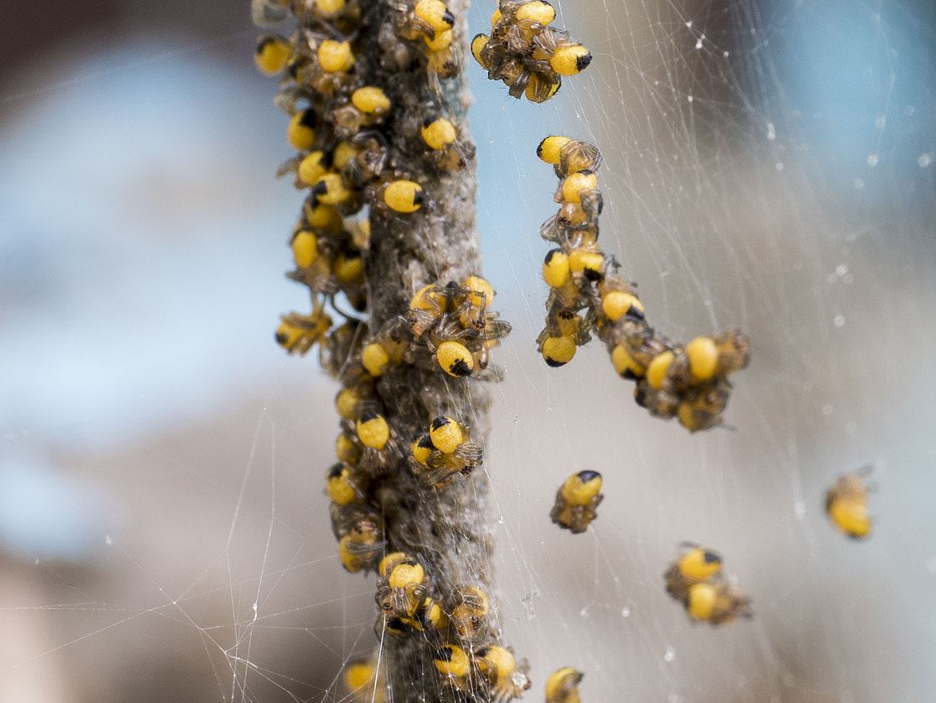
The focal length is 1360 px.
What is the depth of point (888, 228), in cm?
8.5
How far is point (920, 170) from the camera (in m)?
0.081
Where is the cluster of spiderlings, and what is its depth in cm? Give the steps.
Location: (618, 309)
Edge pixels: (539, 145), (702, 428)
Apparent size = sqrt((702 - 539)^2 + (428 - 145)^2) = 327 px
Physical size ≈ 1.5 cm
Depth = focal length * physical size / apparent size = 1360 * 1.5 / 327 = 6.2 cm
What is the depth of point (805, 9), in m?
0.082
